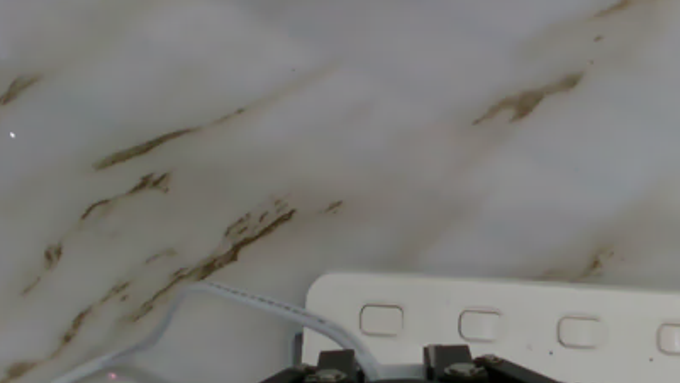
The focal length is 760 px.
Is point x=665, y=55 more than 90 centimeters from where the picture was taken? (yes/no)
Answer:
No
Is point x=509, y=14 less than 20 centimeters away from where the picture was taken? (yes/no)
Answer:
No
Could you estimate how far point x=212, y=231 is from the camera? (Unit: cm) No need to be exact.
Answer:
Approximately 36 centimeters.
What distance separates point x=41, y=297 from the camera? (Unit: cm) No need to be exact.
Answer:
Looks like 36 centimeters.
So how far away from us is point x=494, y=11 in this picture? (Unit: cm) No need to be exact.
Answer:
Around 36 centimeters.
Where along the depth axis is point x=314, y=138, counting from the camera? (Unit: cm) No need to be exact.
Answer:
Depth: 36 centimeters.
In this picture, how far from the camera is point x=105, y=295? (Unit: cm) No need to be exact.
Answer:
36 centimeters, roughly.
